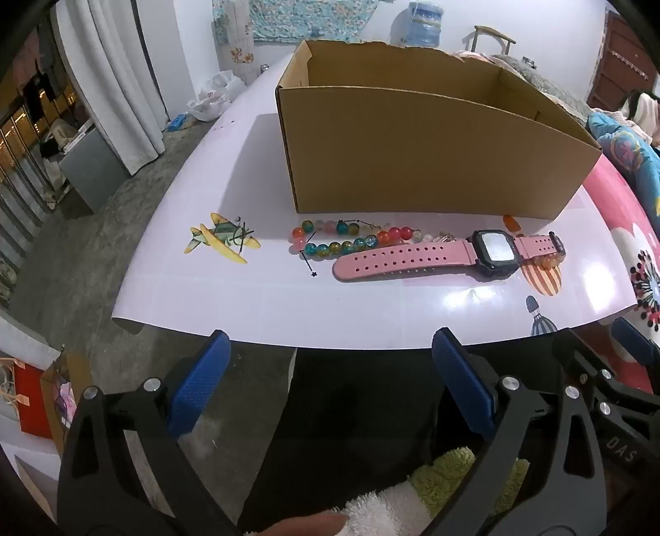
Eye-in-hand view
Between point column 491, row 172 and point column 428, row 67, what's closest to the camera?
point column 491, row 172
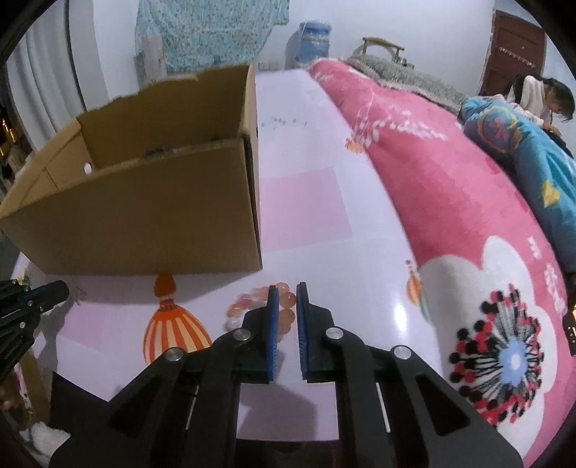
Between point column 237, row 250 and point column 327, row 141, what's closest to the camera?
point column 237, row 250
